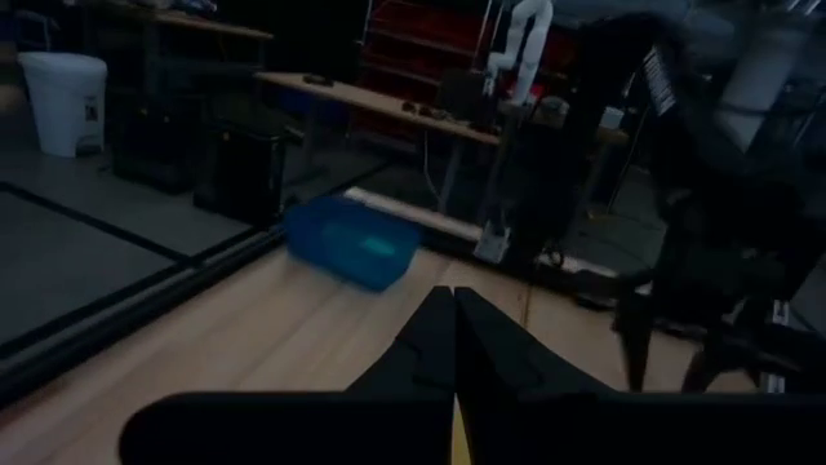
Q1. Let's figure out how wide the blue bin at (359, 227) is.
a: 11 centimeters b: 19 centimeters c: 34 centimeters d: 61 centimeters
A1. b

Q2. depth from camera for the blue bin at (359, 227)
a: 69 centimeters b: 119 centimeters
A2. a

